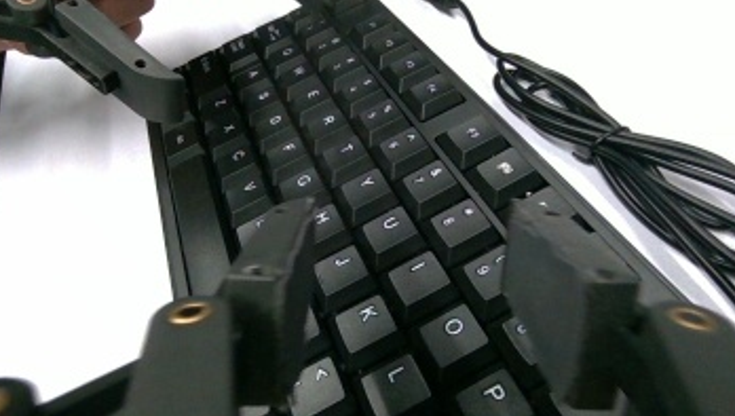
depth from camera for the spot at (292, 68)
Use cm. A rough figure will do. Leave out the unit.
21
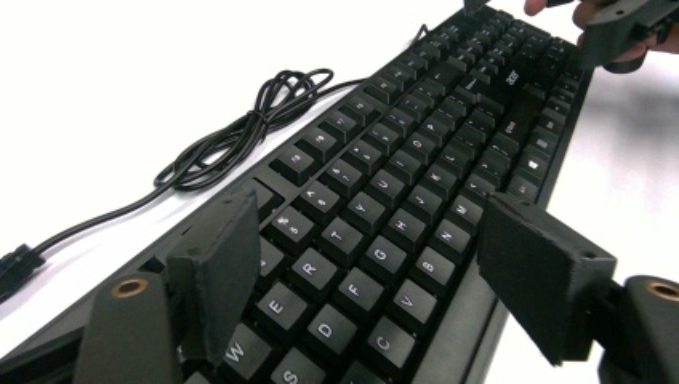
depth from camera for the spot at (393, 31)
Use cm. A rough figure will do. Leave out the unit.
30
